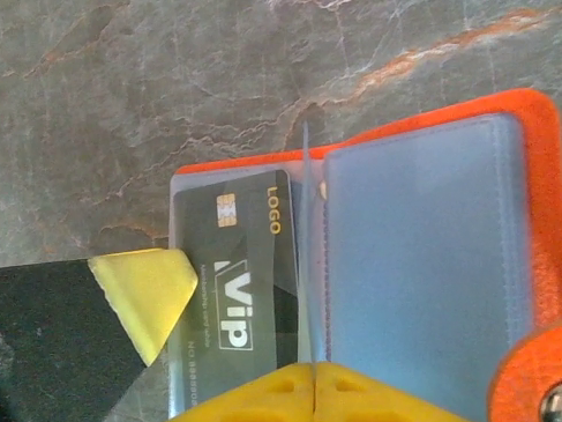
1. In a per-half count of items, which half's total, right or left, does the card holder near (540,174) add to?
right
2. Which vertical edge of the frame is not the closest one to the card holder near (540,174), left or right?
left
